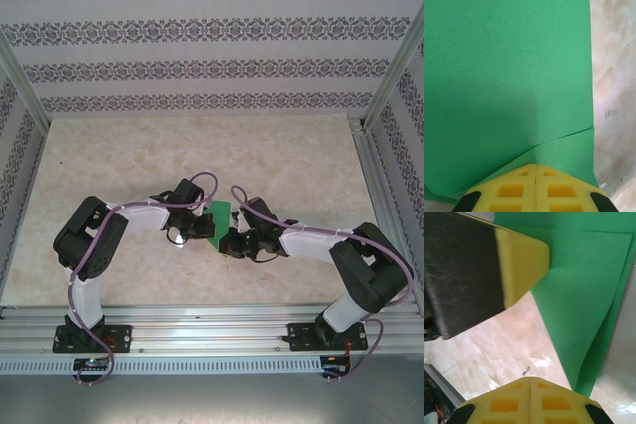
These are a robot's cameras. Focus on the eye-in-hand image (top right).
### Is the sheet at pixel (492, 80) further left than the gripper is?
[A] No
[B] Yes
[B] Yes

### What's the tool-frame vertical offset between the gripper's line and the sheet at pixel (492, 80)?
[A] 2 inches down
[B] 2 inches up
[B] 2 inches up

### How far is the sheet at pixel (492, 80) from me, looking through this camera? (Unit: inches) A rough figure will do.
3 inches

